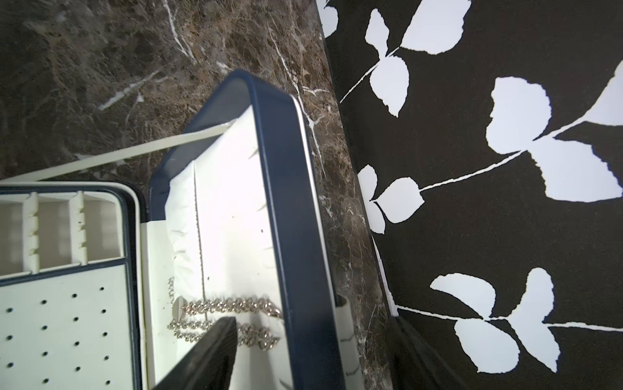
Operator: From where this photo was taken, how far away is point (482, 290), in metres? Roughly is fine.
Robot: Point (482, 290) sits about 0.31 metres away.
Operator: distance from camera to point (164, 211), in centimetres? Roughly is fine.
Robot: Estimated at 19 centimetres.
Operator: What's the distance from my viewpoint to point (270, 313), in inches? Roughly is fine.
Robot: 4 inches from the camera.
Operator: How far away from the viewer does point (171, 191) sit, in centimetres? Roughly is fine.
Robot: 19 centimetres from the camera.
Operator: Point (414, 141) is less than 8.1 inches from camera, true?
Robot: No
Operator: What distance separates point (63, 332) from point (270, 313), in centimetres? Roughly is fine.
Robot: They're about 16 centimetres apart.
